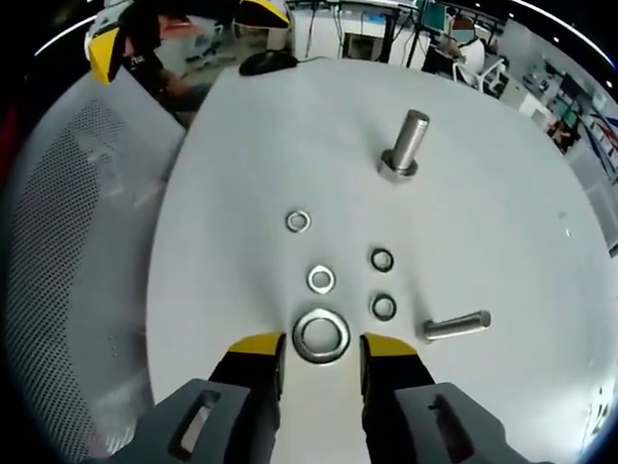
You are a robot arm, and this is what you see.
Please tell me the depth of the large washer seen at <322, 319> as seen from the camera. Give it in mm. It's 127 millimetres away.
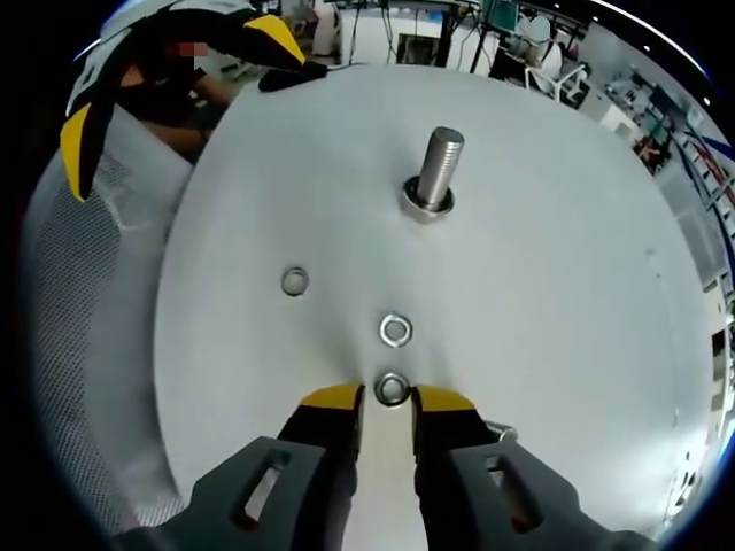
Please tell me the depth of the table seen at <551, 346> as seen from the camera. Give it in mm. It's 133 millimetres away.
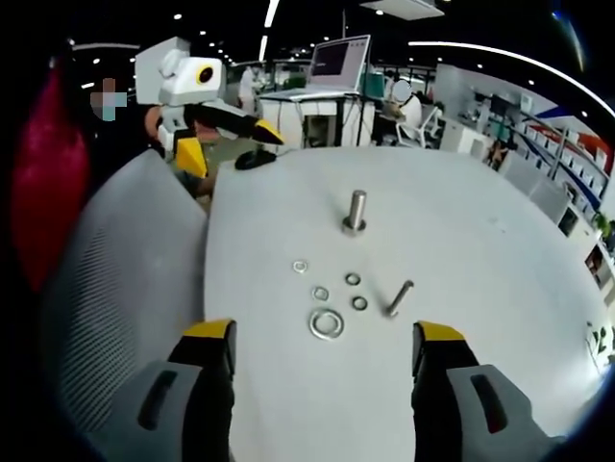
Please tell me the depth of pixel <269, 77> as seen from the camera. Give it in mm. It's 3381 millimetres away.
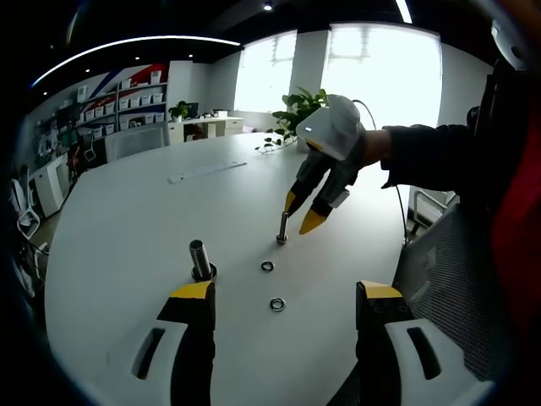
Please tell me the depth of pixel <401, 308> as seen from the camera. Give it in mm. It's 68 millimetres away.
